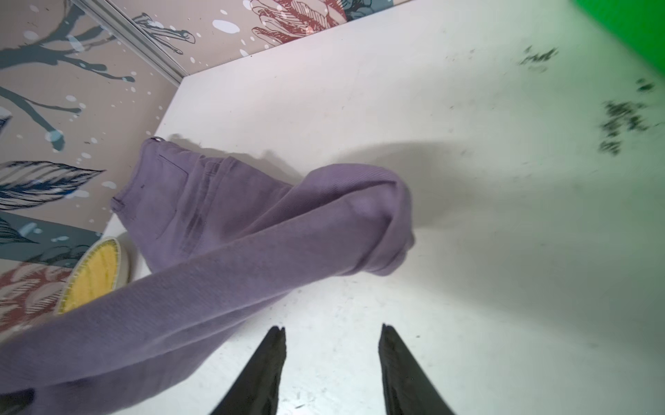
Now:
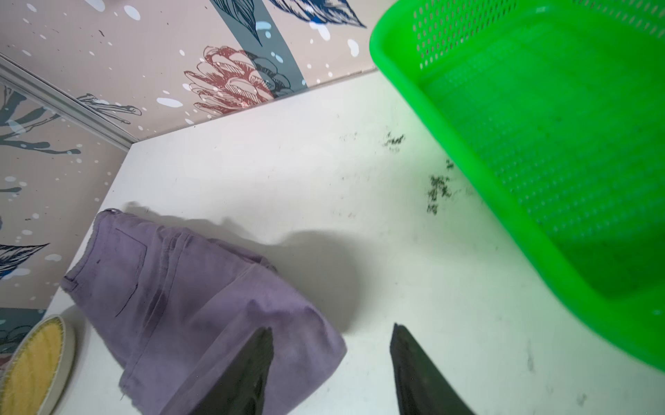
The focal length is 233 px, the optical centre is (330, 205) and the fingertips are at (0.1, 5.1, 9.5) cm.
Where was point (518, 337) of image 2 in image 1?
out of view
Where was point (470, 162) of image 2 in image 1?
out of view
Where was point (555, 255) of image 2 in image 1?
out of view
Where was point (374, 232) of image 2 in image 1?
[504, 175]
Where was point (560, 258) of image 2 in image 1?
out of view
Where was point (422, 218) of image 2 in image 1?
[591, 159]
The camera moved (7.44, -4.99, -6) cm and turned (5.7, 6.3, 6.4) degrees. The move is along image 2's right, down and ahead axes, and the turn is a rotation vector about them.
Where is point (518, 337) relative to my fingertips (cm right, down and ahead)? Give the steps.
Same point in image 1: out of view, so can't triangulate
Depth: about 19.7 cm
Right of the camera: about 16.0 cm
Down from the camera: about 10.4 cm
Offset = (right, down, depth) - fingertips = (16.0, 10.4, 19.7) - (0.1, 5.1, 9.5) = (15.9, 5.3, 10.2) cm
Would closing now pinch that exact spot? no
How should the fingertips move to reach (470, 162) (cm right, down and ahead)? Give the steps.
Same point in image 1: out of view, so can't triangulate
Depth: about 17.2 cm
Right of the camera: about 10.4 cm
Down from the camera: about -3.0 cm
Offset = (right, down, depth) - fingertips = (10.4, -3.0, 17.2) - (0.1, 5.1, 9.5) = (10.3, -8.1, 7.7) cm
Would closing now pinch that exact spot? no
